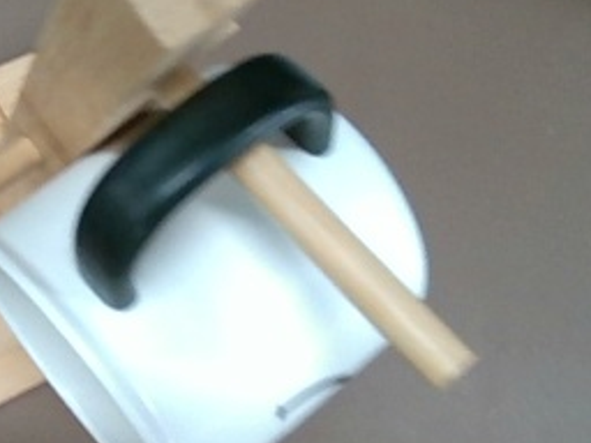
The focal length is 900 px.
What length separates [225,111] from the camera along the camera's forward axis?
170 mm

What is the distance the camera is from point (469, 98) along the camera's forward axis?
0.59m

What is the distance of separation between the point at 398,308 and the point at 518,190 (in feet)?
1.44

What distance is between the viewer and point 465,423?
552 mm

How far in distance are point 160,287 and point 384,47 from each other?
0.40m

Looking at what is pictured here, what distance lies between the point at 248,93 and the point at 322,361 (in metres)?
0.07

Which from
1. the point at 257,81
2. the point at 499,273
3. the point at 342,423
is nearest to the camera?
the point at 257,81

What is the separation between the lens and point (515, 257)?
582mm

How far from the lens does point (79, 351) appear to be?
184mm

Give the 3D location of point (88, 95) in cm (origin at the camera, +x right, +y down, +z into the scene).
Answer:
(-4.5, -2.7, 19.1)

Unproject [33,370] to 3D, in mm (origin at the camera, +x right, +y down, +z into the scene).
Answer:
(-135, 77, 447)

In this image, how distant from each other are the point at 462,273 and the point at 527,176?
7.8 cm

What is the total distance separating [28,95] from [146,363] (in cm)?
8.3

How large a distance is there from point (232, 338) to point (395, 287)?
0.04 metres

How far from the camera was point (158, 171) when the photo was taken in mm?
165

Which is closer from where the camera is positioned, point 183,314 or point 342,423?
point 183,314

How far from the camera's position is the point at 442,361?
0.547ft

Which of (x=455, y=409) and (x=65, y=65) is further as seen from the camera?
(x=455, y=409)

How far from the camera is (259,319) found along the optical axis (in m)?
0.20

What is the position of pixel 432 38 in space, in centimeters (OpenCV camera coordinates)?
(8.1, -11.2, 58.2)

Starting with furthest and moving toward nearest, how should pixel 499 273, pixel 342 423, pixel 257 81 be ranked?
1. pixel 499 273
2. pixel 342 423
3. pixel 257 81

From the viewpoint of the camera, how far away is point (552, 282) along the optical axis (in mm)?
590
